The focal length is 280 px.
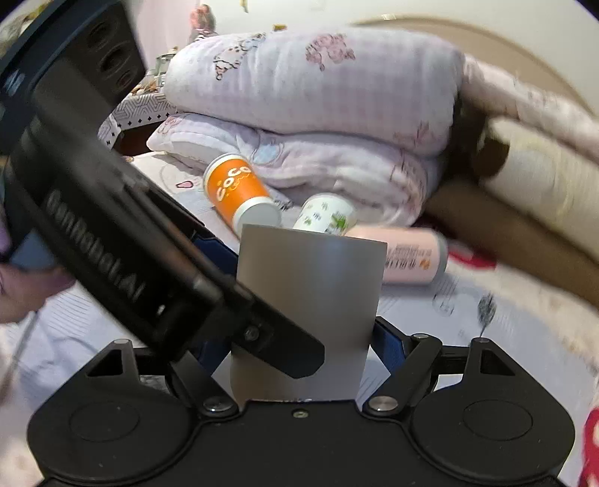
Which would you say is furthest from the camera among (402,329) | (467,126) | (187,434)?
(467,126)

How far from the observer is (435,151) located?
0.434 meters

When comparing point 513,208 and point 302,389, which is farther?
point 513,208

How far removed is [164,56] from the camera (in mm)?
1081

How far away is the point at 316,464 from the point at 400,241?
267 mm

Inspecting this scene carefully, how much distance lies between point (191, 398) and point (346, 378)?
7.3cm

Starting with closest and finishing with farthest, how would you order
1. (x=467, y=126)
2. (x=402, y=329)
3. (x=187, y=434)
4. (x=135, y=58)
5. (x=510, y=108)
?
(x=187, y=434)
(x=135, y=58)
(x=402, y=329)
(x=510, y=108)
(x=467, y=126)

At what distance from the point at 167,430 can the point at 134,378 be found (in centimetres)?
2.3

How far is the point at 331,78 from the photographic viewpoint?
1.139 ft

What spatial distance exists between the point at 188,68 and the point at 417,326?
2.051 ft

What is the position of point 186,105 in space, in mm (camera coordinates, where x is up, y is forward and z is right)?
(347, 518, -258)

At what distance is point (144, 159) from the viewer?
0.609m

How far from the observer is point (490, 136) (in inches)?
13.77

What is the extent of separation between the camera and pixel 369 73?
1.054 ft

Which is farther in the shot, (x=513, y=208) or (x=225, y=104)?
(x=225, y=104)

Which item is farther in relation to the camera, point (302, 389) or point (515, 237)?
point (515, 237)

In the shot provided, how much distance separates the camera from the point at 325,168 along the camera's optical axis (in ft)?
1.377

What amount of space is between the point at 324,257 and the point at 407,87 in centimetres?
34.5

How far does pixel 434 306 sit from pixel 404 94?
0.935 ft

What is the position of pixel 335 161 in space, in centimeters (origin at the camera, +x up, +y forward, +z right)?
(15.2, 41.0, 5.3)

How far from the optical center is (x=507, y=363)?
6.4 centimetres

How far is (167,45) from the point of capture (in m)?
1.319

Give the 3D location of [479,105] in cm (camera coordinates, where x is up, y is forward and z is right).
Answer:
(28.5, 38.0, 33.0)
